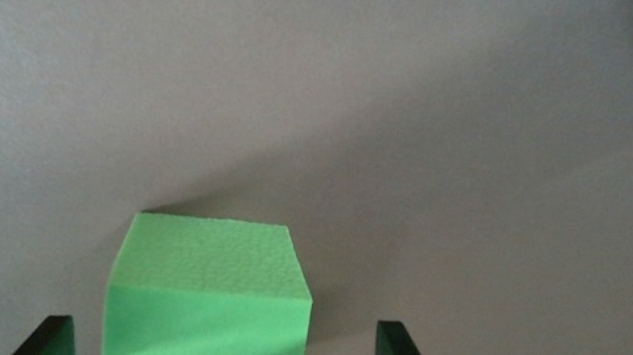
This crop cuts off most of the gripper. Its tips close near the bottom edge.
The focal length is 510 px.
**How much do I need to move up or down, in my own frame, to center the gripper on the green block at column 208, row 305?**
22 mm up

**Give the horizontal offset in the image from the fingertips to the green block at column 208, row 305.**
3 mm left

